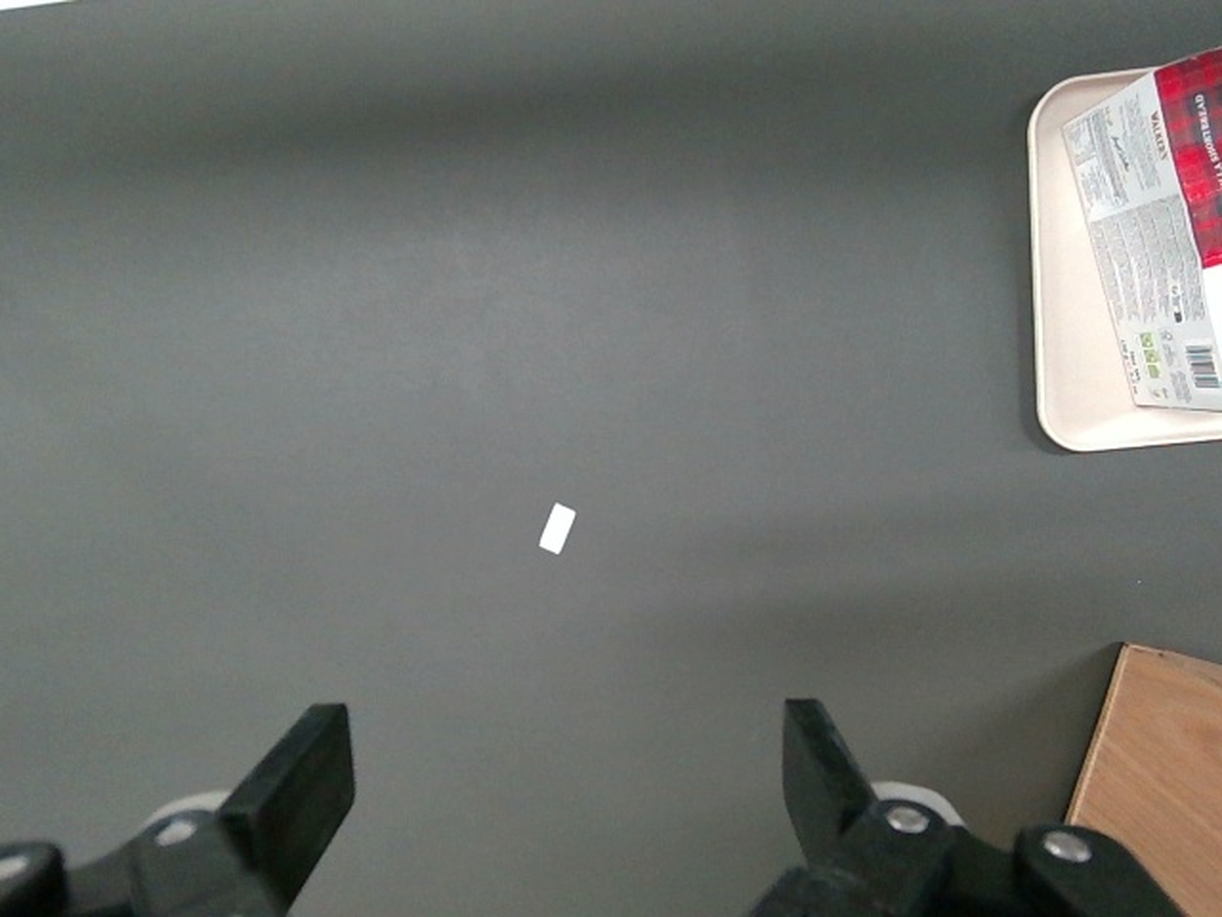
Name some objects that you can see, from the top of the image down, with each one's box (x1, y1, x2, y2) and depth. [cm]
1. red and white box: [1064, 48, 1222, 411]; 45.8 cm
2. white tray: [1029, 71, 1222, 451]; 54.0 cm
3. small white paper piece: [538, 504, 575, 554]; 56.8 cm
4. wooden block: [1067, 646, 1222, 917]; 51.1 cm

